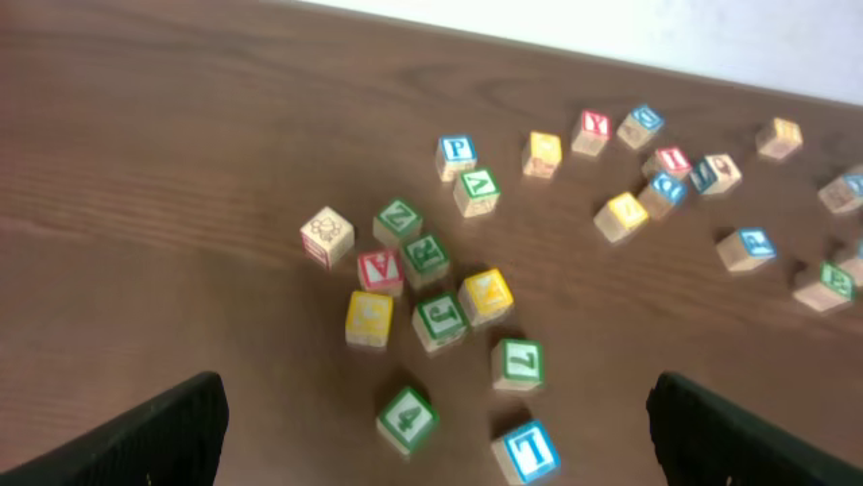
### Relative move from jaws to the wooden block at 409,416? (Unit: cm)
left by 1.6 centimeters; down by 15.4 centimeters; forward by 13.5 centimeters

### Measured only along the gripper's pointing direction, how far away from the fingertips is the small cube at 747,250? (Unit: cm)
28.2 centimeters

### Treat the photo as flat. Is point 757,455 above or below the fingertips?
below

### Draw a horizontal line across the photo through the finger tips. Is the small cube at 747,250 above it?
yes

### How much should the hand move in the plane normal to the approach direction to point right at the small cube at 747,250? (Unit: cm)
right by 28.4 centimeters; down by 10.7 centimeters

